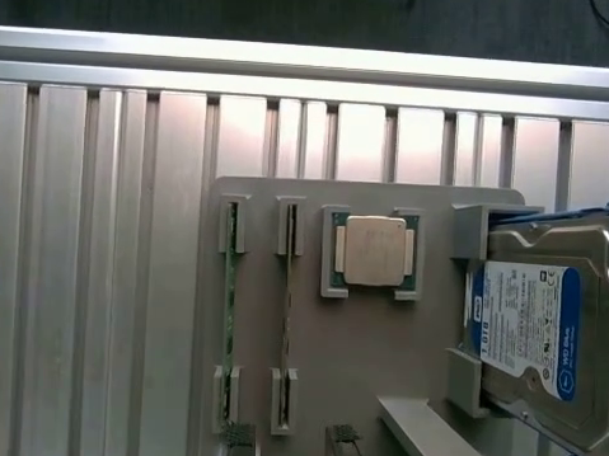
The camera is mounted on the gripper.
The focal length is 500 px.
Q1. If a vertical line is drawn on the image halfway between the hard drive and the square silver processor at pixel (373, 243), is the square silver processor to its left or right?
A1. Left

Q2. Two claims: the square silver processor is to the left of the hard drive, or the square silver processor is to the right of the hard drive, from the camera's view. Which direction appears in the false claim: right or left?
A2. Right

